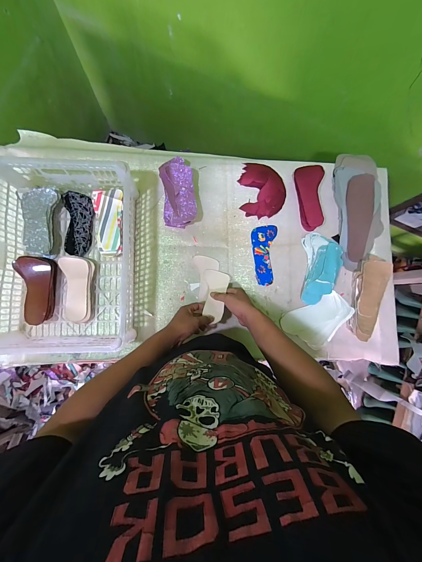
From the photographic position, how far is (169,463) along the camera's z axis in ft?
0.704

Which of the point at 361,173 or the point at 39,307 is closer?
the point at 39,307

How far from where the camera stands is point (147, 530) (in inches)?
6.49

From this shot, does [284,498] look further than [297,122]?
No

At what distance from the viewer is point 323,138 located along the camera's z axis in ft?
3.138

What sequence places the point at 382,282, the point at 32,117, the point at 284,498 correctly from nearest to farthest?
the point at 284,498 → the point at 382,282 → the point at 32,117

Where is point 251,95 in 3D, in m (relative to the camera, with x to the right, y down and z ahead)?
(0.150, -0.695, 0.920)

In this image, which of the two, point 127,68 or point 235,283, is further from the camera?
point 127,68

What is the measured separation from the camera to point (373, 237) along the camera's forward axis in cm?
73.8

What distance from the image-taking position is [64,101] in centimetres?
102.2

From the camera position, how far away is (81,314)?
644mm

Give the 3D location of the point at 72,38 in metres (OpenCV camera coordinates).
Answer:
(-0.514, -0.903, 0.918)

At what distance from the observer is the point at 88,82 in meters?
1.089

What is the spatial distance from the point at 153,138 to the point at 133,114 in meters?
0.151

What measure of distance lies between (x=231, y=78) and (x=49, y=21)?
0.634 meters

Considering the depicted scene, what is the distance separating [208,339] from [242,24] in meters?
0.916

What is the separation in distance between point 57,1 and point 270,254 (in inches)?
42.65

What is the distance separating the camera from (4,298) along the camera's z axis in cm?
60.6

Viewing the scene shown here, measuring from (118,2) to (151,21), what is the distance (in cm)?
10.7

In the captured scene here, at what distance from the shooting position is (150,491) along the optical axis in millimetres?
190

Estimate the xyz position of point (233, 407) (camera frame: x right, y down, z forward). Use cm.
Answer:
(2.7, 15.0, 29.2)

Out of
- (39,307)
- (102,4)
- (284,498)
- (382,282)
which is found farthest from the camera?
(102,4)

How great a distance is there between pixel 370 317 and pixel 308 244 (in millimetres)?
268
